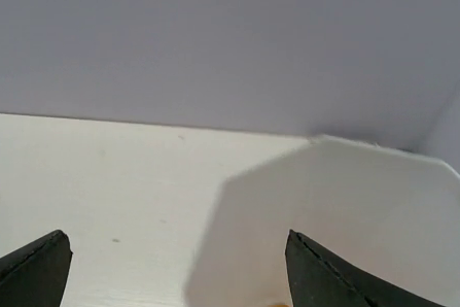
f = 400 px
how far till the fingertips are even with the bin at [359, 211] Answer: 5.0 inches.
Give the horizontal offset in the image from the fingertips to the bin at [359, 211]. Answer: 5.8 inches right.
